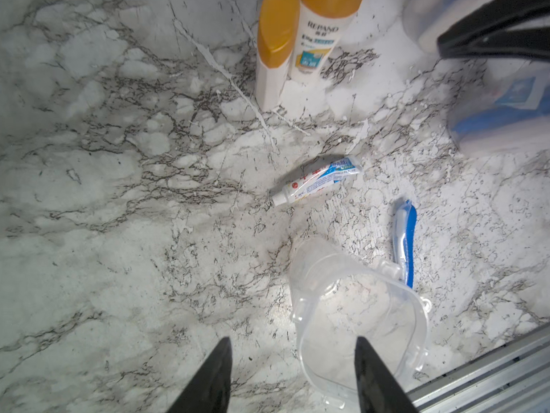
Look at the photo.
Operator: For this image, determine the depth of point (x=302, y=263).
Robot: About 26 centimetres
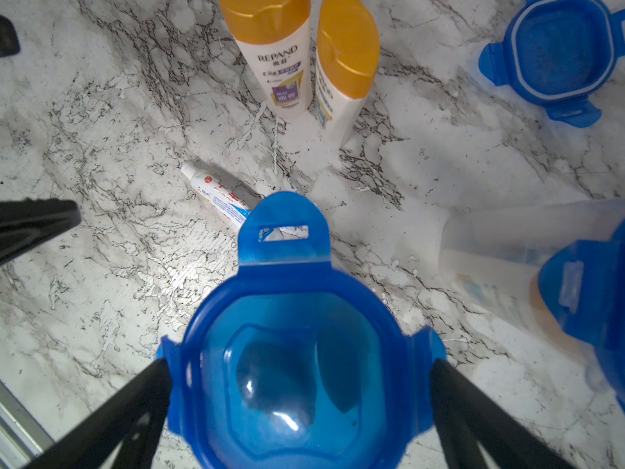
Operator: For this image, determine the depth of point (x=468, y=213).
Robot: About 23 centimetres
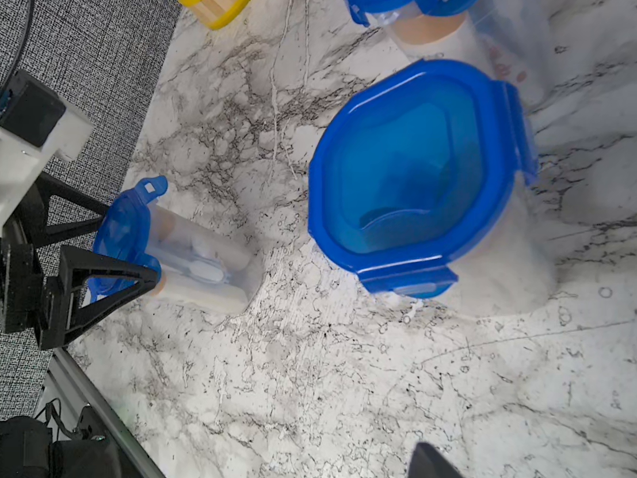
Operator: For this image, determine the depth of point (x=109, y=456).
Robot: About 9 centimetres
